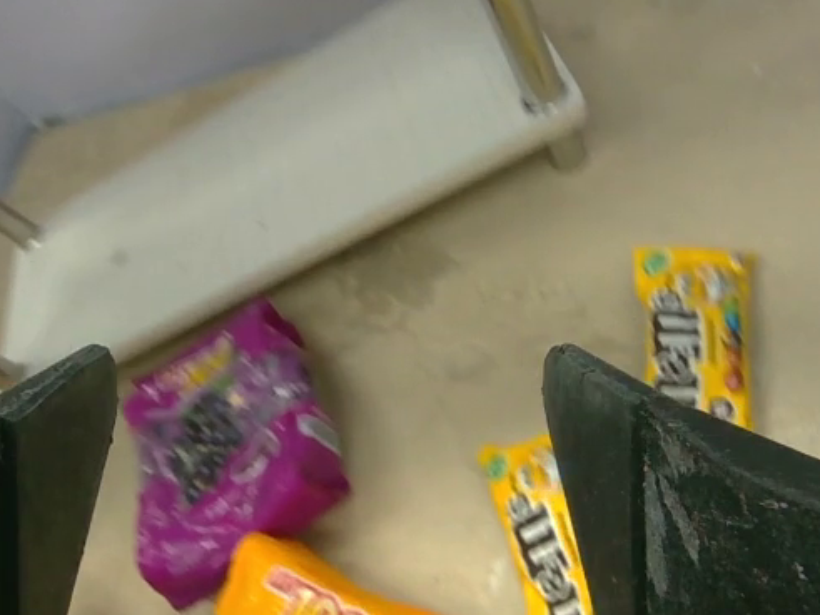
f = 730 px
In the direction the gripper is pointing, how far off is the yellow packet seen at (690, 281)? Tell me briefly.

16.7 centimeters more.

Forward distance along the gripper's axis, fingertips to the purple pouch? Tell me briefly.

14.1 centimeters ahead.

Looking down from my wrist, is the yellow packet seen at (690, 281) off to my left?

no

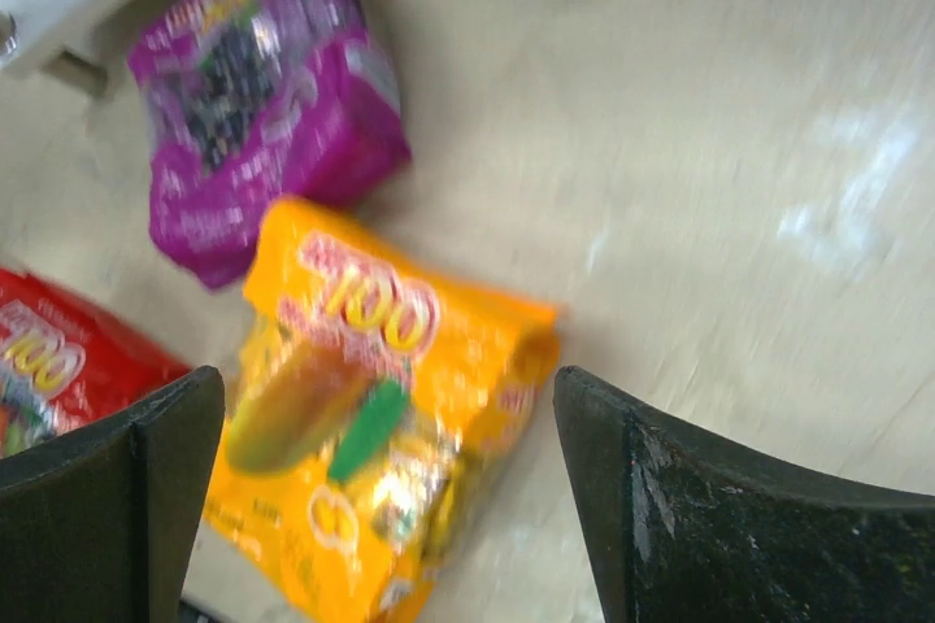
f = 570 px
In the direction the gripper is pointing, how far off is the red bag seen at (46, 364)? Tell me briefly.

8.7 centimeters more.

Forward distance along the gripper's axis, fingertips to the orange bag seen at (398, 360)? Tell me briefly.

3.9 centimeters ahead.

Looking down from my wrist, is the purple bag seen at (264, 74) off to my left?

yes

